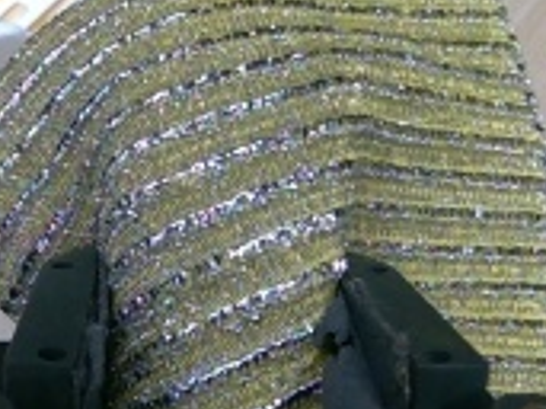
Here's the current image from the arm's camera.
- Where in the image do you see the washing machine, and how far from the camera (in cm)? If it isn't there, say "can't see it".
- can't see it
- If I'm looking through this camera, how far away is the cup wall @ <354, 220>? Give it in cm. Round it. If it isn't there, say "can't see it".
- can't see it
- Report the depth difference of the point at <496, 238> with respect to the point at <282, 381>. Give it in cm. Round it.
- It's 3 centimeters deeper.
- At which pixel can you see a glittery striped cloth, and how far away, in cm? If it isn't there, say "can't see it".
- <308, 193>, 10 centimeters
